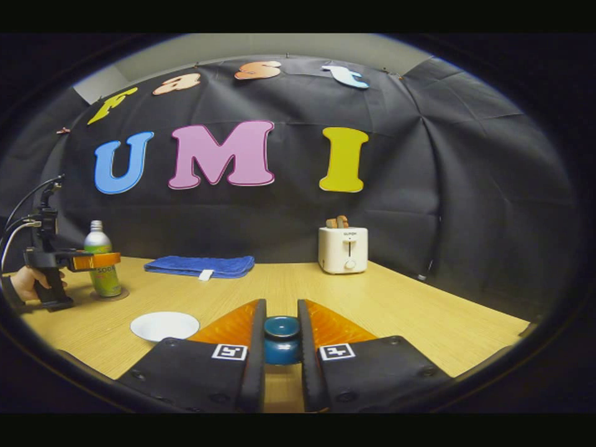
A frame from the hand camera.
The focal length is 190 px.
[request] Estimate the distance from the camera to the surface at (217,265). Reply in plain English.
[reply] 51.9 centimeters.
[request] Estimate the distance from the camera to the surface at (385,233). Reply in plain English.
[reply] 62.9 centimeters.
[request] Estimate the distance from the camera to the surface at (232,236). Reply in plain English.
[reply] 59.6 centimeters.
